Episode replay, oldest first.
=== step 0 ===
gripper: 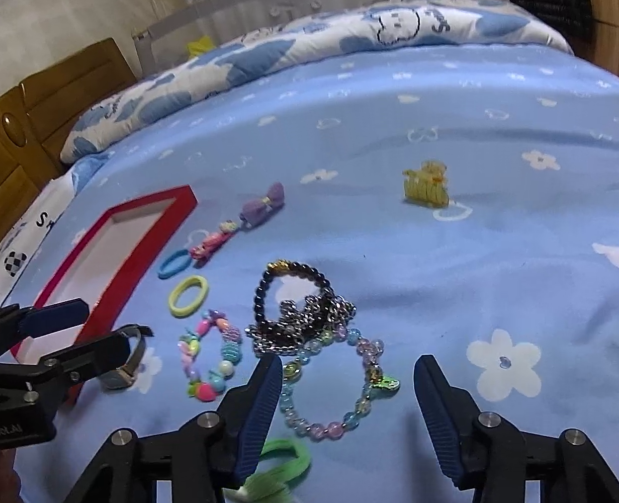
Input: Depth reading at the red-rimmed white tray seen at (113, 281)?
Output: About 25.7 centimetres from the camera.
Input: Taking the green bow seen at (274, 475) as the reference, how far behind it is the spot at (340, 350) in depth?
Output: That's about 5.6 centimetres.
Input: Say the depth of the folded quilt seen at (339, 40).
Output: The camera is 80.4 centimetres from the folded quilt seen at (339, 40).
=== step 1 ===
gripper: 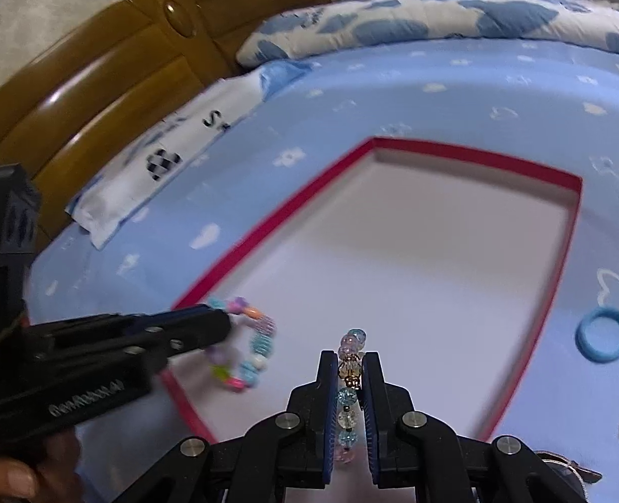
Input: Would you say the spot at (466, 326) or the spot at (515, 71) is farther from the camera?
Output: The spot at (515, 71) is the more distant one.
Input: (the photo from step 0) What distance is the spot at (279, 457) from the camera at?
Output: About 12.9 centimetres.
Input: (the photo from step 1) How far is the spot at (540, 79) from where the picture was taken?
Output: The spot at (540, 79) sits about 33.3 centimetres away.
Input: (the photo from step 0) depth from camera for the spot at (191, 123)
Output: Roughly 70.5 centimetres.
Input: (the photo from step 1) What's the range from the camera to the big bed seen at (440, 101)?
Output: Roughly 36.3 centimetres from the viewpoint.
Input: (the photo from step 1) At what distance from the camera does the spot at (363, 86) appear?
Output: Looks like 50.5 centimetres.
